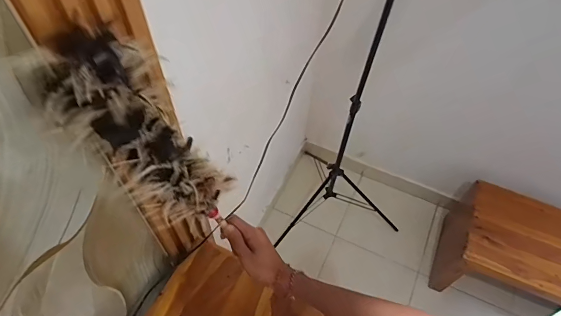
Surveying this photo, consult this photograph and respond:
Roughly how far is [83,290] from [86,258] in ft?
0.234

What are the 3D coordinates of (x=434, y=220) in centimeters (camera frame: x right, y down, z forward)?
(75.4, 30.8, 184.6)

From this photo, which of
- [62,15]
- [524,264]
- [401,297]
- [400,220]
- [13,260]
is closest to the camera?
[62,15]

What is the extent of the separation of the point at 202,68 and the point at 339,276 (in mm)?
1184

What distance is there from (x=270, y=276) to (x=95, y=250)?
32.6cm

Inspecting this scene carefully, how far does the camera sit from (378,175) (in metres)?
1.945

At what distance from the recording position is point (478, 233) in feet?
4.630

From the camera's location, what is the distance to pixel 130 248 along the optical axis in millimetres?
785

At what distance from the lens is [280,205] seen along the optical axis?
184.8 centimetres

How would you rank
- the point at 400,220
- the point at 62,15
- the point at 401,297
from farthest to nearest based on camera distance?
the point at 400,220 > the point at 401,297 > the point at 62,15

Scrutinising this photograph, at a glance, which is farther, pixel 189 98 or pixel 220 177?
pixel 189 98

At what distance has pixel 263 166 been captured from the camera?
1.719m

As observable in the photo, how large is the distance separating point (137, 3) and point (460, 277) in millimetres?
1660

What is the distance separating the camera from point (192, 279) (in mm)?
911

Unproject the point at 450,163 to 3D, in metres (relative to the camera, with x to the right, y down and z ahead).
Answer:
(0.797, 0.026, 1.782)

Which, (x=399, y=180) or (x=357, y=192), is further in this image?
(x=399, y=180)

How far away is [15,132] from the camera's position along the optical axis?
0.441 m

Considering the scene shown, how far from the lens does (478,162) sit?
172.7 cm

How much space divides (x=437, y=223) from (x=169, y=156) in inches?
64.47

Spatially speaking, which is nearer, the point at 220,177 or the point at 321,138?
the point at 220,177

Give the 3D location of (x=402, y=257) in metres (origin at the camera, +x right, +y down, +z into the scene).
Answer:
(0.551, 0.449, 1.695)

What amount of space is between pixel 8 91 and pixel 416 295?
1670mm

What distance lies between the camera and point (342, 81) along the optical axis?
65.90 inches
